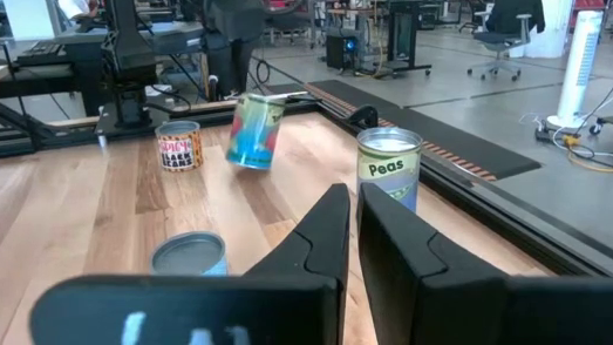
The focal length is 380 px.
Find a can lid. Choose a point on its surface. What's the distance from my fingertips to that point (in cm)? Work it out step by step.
Where the fingertips would meet: pixel (357, 202), depth ≈ 10.9 cm
Can lid: pixel (392, 140), depth ≈ 39.6 cm
Forward = object depth − fingertip depth = 39.6 − 10.9 = 28.7 cm
Right of the fingertips ≈ 6.4 cm
Down from the fingertips ≈ -1.6 cm
Total distance = √(forward² + right² + down²) = √(28.7² + 6.4² + (-1.6)²) = 29.4 cm
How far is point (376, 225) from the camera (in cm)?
8.2
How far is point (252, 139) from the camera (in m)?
0.524
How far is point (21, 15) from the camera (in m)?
4.200
